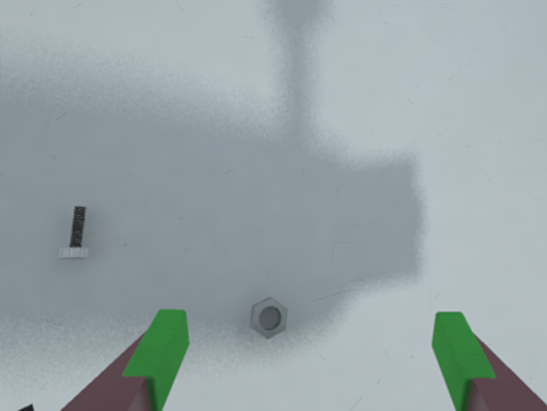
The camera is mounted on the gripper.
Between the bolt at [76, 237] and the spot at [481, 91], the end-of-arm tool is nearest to the bolt at [76, 237].
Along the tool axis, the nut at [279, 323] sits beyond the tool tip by 0.040 metres.
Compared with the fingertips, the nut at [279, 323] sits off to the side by 0.016 metres to the left.
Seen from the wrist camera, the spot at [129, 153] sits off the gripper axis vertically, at 0.043 metres up.
